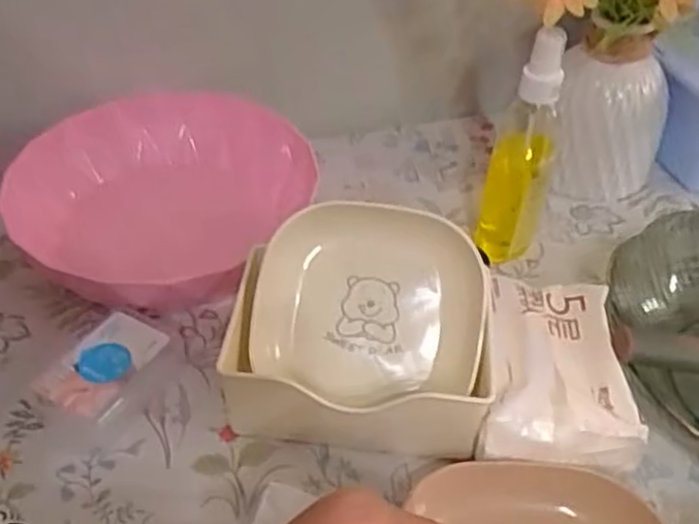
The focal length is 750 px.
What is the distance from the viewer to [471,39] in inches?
28.12

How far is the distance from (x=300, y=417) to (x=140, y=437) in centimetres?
10.7

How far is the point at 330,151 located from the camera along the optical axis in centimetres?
71.2

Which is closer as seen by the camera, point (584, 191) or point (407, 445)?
point (407, 445)

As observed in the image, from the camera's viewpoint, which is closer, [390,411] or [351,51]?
[390,411]

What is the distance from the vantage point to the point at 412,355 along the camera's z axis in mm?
493

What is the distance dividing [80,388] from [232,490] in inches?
4.48

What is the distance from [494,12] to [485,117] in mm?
110

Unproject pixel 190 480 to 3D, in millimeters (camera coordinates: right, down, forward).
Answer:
(-96, 132, 452)

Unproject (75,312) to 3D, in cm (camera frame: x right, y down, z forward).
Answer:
(-20.1, 3.7, 54.5)

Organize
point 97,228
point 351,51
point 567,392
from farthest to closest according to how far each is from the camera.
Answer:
point 351,51, point 97,228, point 567,392

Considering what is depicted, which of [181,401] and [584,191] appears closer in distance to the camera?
[181,401]

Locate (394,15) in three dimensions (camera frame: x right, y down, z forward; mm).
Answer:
(41, -225, 692)

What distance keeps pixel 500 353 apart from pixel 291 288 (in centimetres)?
13.9

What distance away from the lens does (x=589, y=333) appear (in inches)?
18.72

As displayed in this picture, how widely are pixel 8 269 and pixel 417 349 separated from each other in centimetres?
32.8

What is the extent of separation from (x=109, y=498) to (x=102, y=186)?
1.025ft

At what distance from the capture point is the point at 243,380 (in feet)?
1.415

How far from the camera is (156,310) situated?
21.08 inches

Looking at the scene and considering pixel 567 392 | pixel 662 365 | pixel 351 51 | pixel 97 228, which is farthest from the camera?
pixel 351 51

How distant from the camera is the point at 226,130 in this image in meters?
0.668

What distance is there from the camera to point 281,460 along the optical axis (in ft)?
1.524

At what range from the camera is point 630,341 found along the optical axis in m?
0.449
